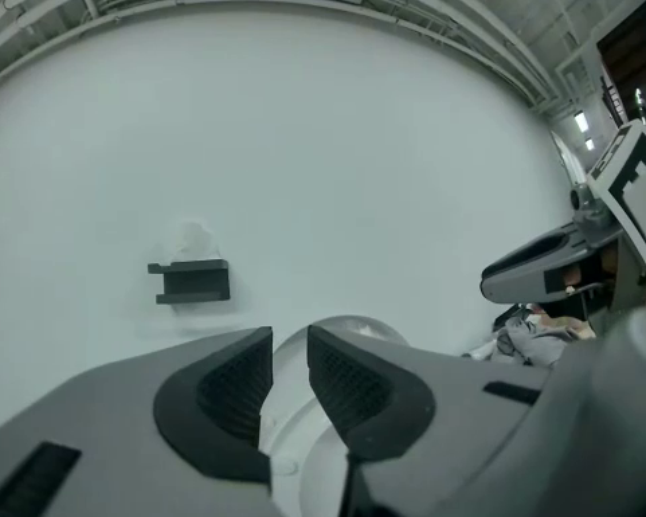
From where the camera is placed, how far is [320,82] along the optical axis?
62.7cm

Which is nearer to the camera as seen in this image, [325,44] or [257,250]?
[257,250]

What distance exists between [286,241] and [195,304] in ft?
0.942

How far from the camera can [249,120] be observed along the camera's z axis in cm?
52.4

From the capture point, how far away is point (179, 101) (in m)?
0.451

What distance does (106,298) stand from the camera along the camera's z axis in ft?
1.175

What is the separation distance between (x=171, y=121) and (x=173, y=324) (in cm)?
62.0

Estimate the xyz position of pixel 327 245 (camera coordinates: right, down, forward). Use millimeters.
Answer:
(12, -37, 562)

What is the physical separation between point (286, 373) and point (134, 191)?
604 millimetres

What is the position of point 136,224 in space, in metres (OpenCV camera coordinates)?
(-0.495, -0.077, 0.399)

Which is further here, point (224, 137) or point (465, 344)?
point (465, 344)

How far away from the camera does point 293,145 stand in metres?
0.561

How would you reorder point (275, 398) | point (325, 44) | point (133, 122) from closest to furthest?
point (275, 398) < point (133, 122) < point (325, 44)

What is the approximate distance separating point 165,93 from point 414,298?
3.647 feet

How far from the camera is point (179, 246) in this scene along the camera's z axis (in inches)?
14.39

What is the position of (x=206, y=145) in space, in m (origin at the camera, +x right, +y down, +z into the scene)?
(-0.339, -0.331, 0.475)

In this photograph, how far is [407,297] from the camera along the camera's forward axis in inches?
24.85

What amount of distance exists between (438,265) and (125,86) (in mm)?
1370

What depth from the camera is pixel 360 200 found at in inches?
24.06

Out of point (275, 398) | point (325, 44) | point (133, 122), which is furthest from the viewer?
point (325, 44)

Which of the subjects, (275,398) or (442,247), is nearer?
(275,398)

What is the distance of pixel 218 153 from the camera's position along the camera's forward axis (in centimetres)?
48.5

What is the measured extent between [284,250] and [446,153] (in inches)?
33.16
